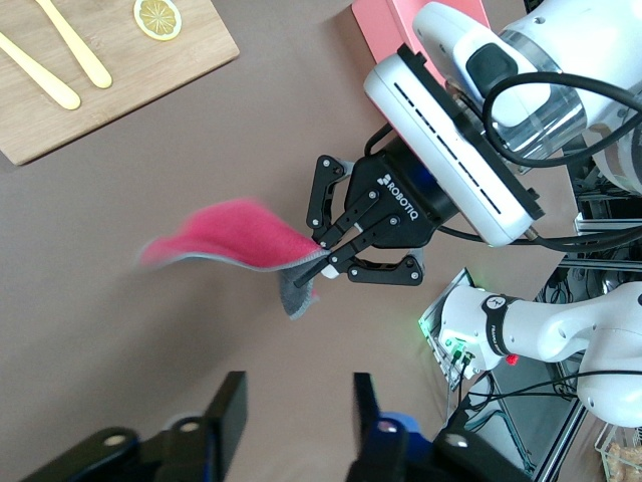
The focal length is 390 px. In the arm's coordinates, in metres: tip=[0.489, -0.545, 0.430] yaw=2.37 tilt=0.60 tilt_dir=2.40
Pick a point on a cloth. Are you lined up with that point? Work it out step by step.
Cloth: pixel (237, 231)
Spot straight below the gripper: (134, 275)
Gap right in the picture ≈ 0.034 m
Gap up in the picture ≈ 0.064 m
Picture right, in the arm's axes = (cos(yaw), sin(yaw)) = (cos(2.37), sin(2.37)) = (-0.717, 0.697)
Picture up, in the arm's axes = (-sin(yaw), cos(yaw)) = (-0.697, -0.717)
Move = gap right × picture right + gap up × picture up = 0.034 × (-0.717, 0.697) + 0.064 × (-0.697, -0.717) = (-0.069, -0.022) m
New position = tip + move = (0.489, -0.545) + (-0.069, -0.022) = (0.420, -0.567) m
Length of the move = √((-0.069)² + (-0.022)²) = 0.072 m
Lined up (within 0.02 m)? 0.072 ≥ 0.02, so no
